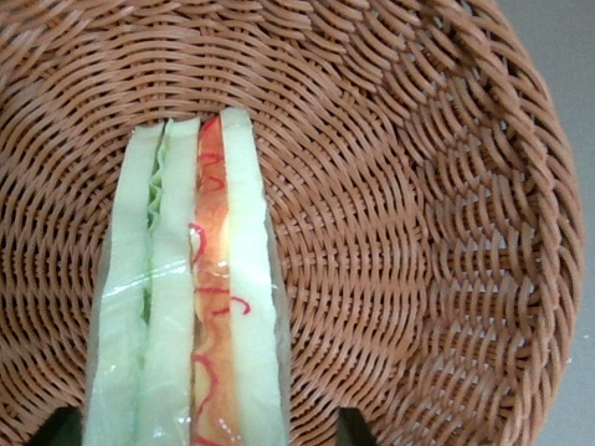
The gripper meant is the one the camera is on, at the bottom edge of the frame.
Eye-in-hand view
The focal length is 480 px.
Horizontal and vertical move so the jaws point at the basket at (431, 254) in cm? right 9.4 centimetres, up 5.1 centimetres
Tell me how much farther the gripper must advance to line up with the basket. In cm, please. about 5.8 centimetres
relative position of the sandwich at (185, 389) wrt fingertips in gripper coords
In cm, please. left 0.4 centimetres, up 3.0 centimetres, back 3.9 centimetres
